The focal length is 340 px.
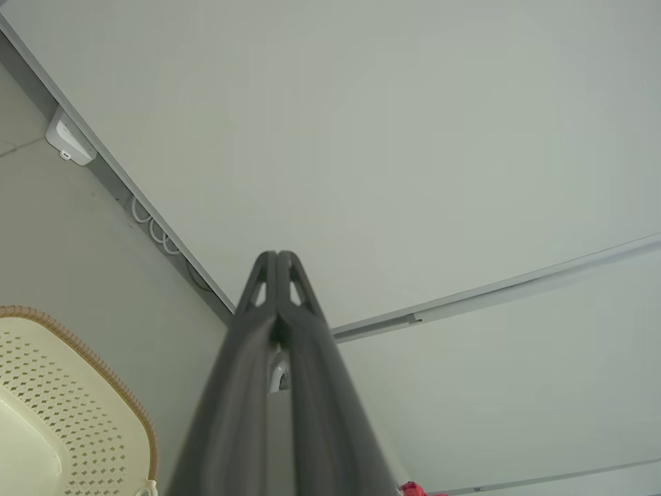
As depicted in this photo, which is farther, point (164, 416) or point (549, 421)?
point (549, 421)

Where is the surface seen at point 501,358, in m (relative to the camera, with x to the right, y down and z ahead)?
(0.468, 0.305, 0.999)

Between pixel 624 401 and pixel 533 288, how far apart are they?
0.636 m

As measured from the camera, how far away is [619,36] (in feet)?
1.777

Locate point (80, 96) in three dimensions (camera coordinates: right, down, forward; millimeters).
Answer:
(-449, -274, 537)

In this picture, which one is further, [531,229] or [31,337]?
[531,229]

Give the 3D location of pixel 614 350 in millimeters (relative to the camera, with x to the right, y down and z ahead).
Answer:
(757, 276, 983)

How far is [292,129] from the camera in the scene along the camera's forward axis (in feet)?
1.966

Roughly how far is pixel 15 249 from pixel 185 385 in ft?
1.405

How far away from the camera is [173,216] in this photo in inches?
27.30

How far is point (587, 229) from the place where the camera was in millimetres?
757

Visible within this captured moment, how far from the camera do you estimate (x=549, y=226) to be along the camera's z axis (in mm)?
749

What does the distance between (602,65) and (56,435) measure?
98.5cm

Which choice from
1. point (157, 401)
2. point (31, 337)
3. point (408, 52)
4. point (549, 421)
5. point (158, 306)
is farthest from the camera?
point (549, 421)

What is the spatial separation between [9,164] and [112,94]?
8.22 inches

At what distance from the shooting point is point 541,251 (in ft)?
2.585

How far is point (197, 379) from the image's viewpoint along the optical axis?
74.4 cm

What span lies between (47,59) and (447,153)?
730mm

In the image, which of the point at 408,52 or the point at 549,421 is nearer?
the point at 408,52

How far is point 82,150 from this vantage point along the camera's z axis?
596 millimetres

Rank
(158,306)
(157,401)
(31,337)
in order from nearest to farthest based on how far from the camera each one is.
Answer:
(31,337), (157,401), (158,306)

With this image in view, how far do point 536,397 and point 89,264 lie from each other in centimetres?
127.8

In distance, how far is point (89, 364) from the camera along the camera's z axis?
367 mm
